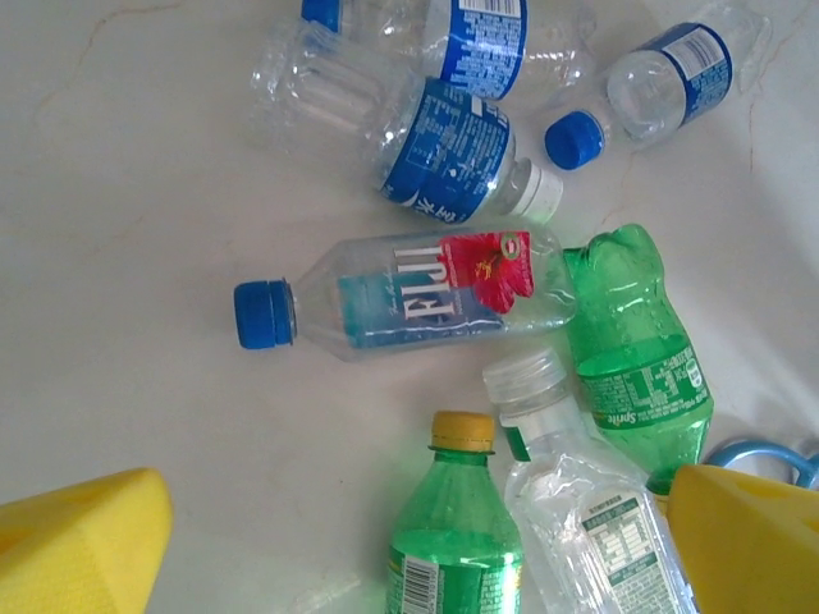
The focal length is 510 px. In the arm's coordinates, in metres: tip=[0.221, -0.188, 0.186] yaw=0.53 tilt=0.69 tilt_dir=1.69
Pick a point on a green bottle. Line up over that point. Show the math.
Green bottle: at (456, 550)
Spot straight below the gripper: (315, 432)
Gap right in the picture ≈ 0.053 m
Gap up in the picture ≈ -0.046 m
Picture right, in the arm's axes = (cos(yaw), sin(yaw)) = (cos(0.53), sin(0.53)) = (0.863, 0.506)
Picture up, in the arm's axes = (-sin(yaw), cos(yaw)) = (-0.506, 0.863)
Move = gap right × picture right + gap up × picture up = 0.053 × (0.863, 0.506) + (-0.046) × (-0.506, 0.863) = (0.069, -0.013) m
New position = tip + move = (0.221, -0.188) + (0.069, -0.013) = (0.290, -0.201) m
Length of the move = √(0.069² + (-0.013)²) = 0.070 m
Lined up to begin with (within 0.02 m)? 0.070 ≥ 0.02, so no
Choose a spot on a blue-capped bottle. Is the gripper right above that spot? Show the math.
Blue-capped bottle: at (379, 294)
Spot straight below the gripper: (315, 432)
Gap right in the picture ≈ 0.021 m
Gap up in the picture ≈ 0.061 m
Picture right, in the arm's axes = (cos(yaw), sin(yaw)) = (cos(0.53), sin(0.53)) = (0.863, 0.506)
Picture up, in the arm's axes = (-sin(yaw), cos(yaw)) = (-0.506, 0.863)
Move = gap right × picture right + gap up × picture up = 0.021 × (0.863, 0.506) + 0.061 × (-0.506, 0.863) = (-0.013, 0.063) m
New position = tip + move = (0.221, -0.188) + (-0.013, 0.063) = (0.208, -0.125) m
Length of the move = √((-0.013)² + 0.063²) = 0.064 m
Lined up (within 0.02 m)? 0.064 ≥ 0.02, so no
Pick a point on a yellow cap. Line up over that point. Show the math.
Yellow cap: at (462, 431)
Spot straight below the gripper: (315, 432)
Gap right in the picture ≈ 0.062 m
Gap up in the picture ≈ 0.002 m
Picture right, in the arm's axes = (cos(yaw), sin(yaw)) = (cos(0.53), sin(0.53)) = (0.863, 0.506)
Picture up, in the arm's axes = (-sin(yaw), cos(yaw)) = (-0.506, 0.863)
Move = gap right × picture right + gap up × picture up = 0.062 × (0.863, 0.506) + 0.002 × (-0.506, 0.863) = (0.052, 0.033) m
New position = tip + move = (0.221, -0.188) + (0.052, 0.033) = (0.273, -0.155) m
Length of the move = √(0.052² + 0.033²) = 0.062 m
Lined up to begin with (within 0.02 m)? 0.062 ≥ 0.02, so no
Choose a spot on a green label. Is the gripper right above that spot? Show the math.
Green label: at (655, 393)
Spot straight below the gripper: (315, 432)
Gap right in the picture ≈ 0.161 m
Gap up in the picture ≈ 0.017 m
Picture right, in the arm's axes = (cos(yaw), sin(yaw)) = (cos(0.53), sin(0.53)) = (0.863, 0.506)
Picture up, in the arm's axes = (-sin(yaw), cos(yaw)) = (-0.506, 0.863)
Move = gap right × picture right + gap up × picture up = 0.161 × (0.863, 0.506) + 0.017 × (-0.506, 0.863) = (0.130, 0.096) m
New position = tip + move = (0.221, -0.188) + (0.130, 0.096) = (0.351, -0.092) m
Length of the move = √(0.130² + 0.096²) = 0.162 m
Lined up (within 0.02 m)? 0.162 ≥ 0.02, so no
